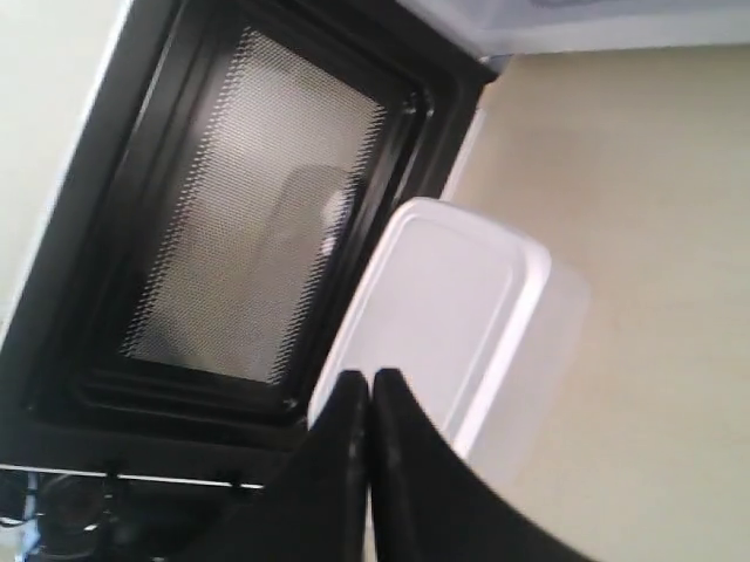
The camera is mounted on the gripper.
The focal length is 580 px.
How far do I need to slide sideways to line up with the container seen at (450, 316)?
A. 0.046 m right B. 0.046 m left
A
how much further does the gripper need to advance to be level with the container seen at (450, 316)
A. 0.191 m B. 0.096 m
A
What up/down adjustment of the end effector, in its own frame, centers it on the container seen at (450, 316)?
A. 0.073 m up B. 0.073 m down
B
